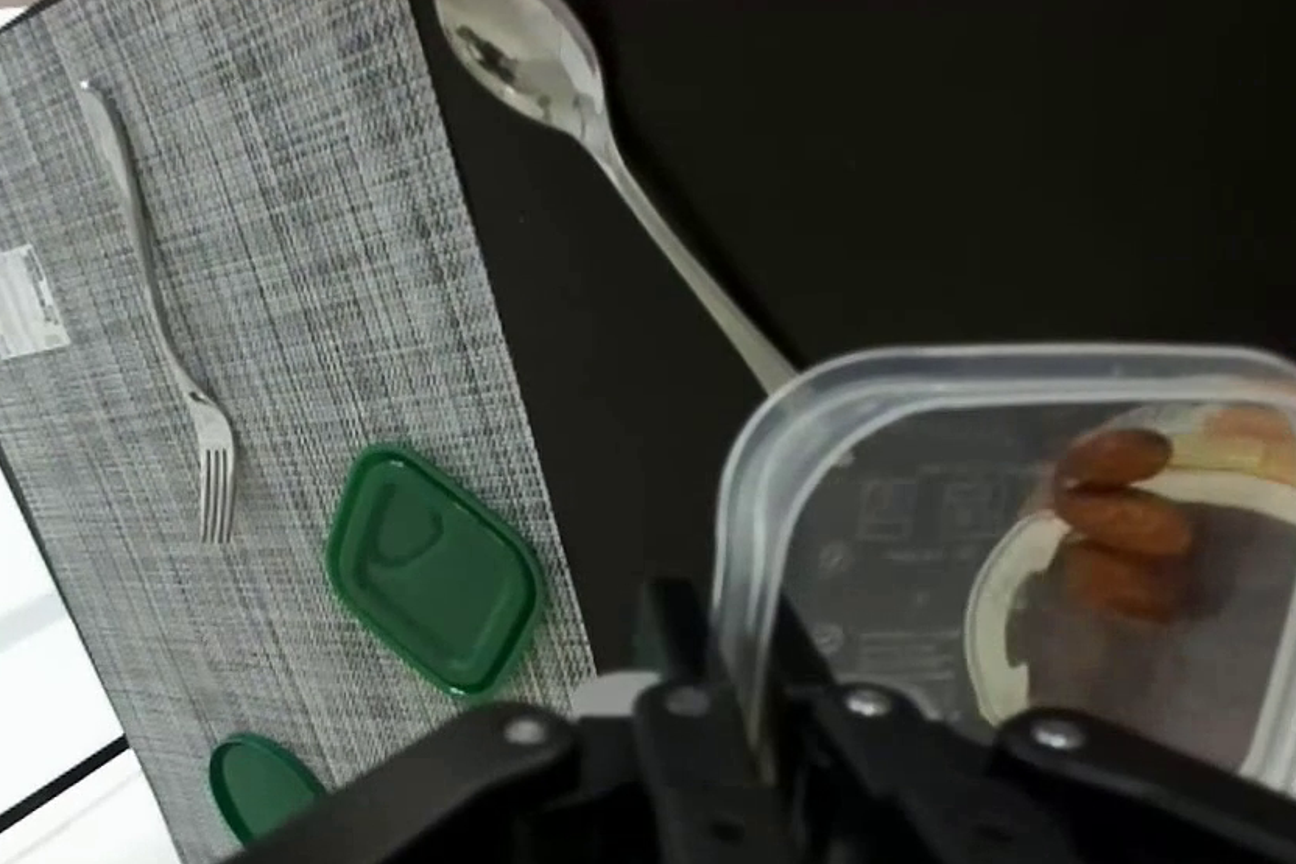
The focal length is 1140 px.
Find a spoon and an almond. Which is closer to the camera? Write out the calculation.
Spoon: at (517, 38), depth ≈ 30.4 cm
Almond: at (1126, 520), depth ≈ 19.4 cm
Compare the depths: 19.4 < 30.4
Closer to the camera: almond
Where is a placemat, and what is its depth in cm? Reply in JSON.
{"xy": [324, 279], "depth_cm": 40.2}
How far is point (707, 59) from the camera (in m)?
0.293
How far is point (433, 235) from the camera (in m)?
0.365
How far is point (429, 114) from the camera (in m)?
0.347
